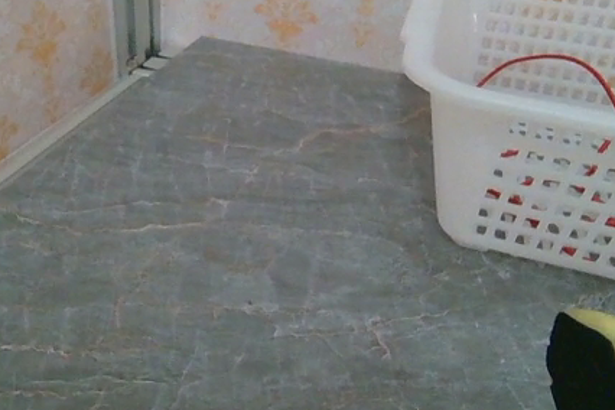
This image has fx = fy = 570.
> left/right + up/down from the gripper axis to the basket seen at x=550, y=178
right 125 millimetres, down 53 millimetres
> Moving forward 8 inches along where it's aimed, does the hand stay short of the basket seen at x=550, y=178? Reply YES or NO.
NO
